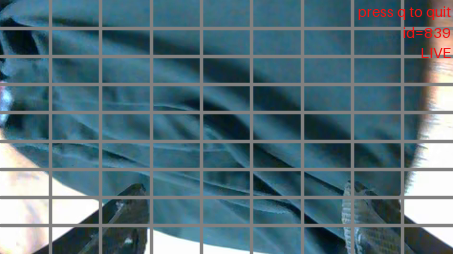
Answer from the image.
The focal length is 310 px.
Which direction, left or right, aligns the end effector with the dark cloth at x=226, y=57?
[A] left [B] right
A
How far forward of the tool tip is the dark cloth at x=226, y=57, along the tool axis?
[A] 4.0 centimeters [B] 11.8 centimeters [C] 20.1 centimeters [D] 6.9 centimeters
B
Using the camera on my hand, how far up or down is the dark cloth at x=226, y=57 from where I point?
up by 1.0 centimeters
